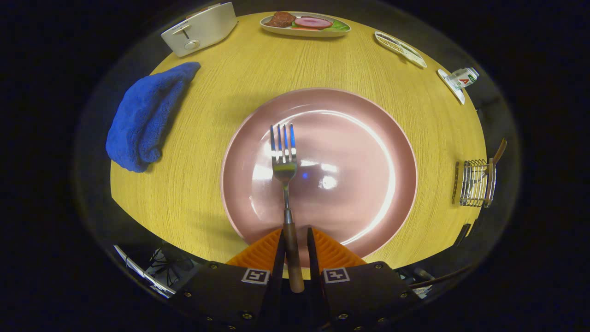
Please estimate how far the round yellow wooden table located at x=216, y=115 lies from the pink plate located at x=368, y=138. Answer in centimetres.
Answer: 18.1 cm
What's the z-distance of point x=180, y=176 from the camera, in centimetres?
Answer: 14.3 cm
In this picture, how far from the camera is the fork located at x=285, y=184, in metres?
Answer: 0.142 m
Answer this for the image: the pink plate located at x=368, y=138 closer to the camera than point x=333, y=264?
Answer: no
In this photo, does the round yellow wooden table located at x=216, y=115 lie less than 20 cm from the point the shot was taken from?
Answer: yes
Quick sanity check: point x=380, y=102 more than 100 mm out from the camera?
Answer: yes
